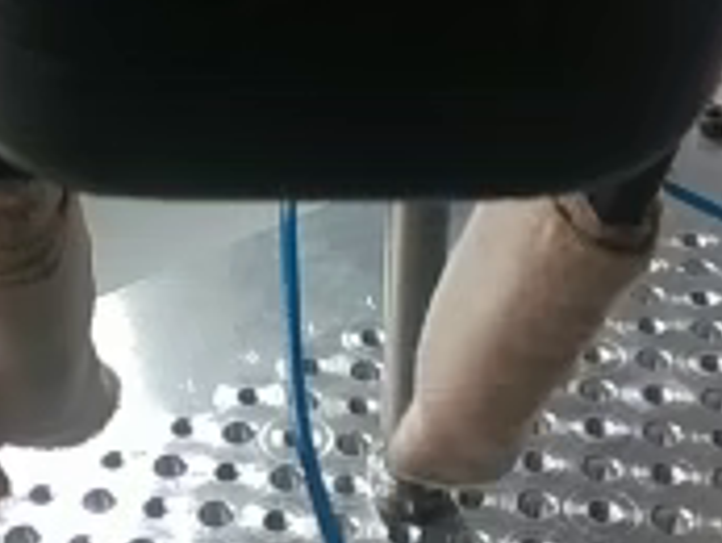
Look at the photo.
Along the camera's viewing axis, the point at (686, 440) is 312 mm out.
Measured in 3D, the distance from the point at (143, 486) to the point at (686, 440) is 129 mm.
The distance between the camera and the point at (143, 486) comes out to 295 mm.
